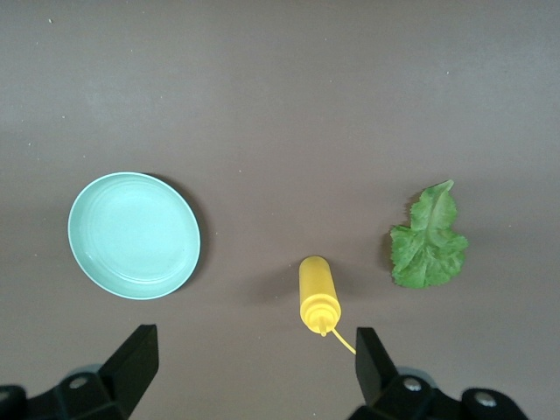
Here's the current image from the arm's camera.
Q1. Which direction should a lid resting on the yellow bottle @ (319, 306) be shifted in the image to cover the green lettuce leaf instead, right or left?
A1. right

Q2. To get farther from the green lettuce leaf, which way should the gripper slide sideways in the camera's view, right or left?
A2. left

